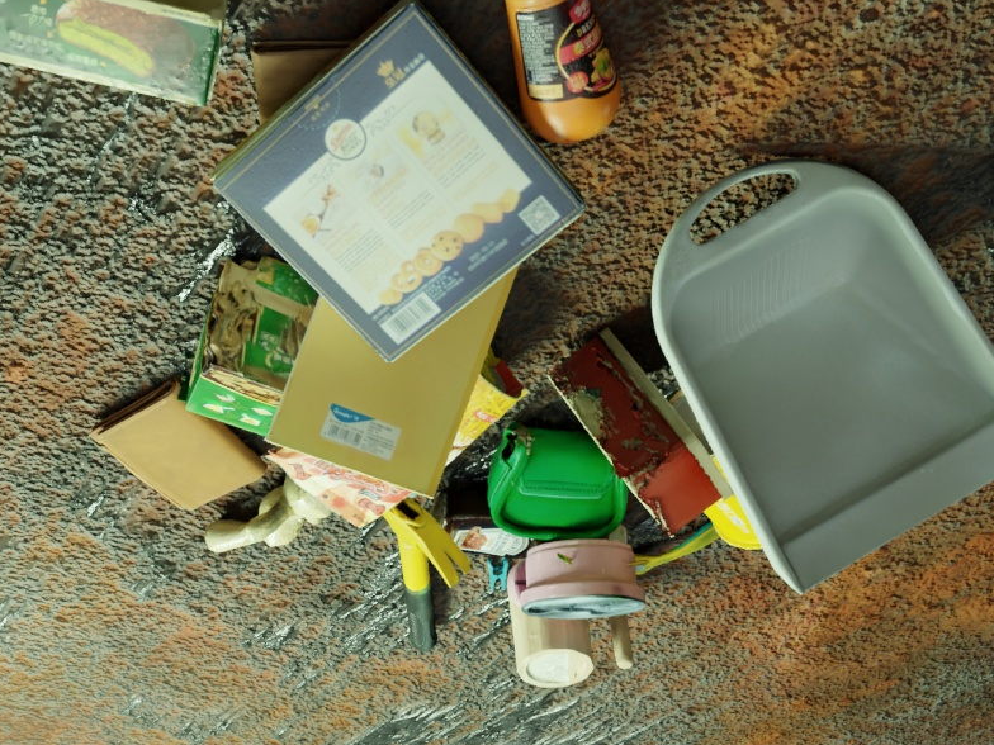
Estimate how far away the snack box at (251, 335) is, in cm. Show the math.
Edges: (277, 260), (222, 423)
Physical size ≈ 13.7 cm
Apparent size = sqrt((277 - 222)^2 + (423 - 260)^2) = 172 px
Focal length ≈ 1160 px
Distance from the camera = focal length * physical size / apparent size = 1160 * 13.7 / 172 = 92.4 cm
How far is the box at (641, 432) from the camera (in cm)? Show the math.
Edges: (572, 353), (702, 513)
Physical size ≈ 16.6 cm
Apparent size = sqrt((702 - 572)^2 + (513 - 353)^2) = 206 px
Distance from the camera = focal length * physical size / apparent size = 1160 * 16.6 / 206 = 93.5 cm
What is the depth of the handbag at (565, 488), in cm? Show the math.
Edges: (486, 491), (628, 491)
Physical size ≈ 13.0 cm
Apparent size = 628 - 486 = 142 px
Distance from the camera = focal length * physical size / apparent size = 1160 * 13.0 / 142 = 106.2 cm
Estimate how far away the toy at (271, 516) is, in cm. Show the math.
Edges: (215, 552), (310, 494)
Physical size ≈ 10.7 cm
Apparent size = sqrt((310 - 215)^2 + (552 - 494)^2) = 111 px
Distance from the camera = focal length * physical size / apparent size = 1160 * 10.7 / 111 = 111.8 cm
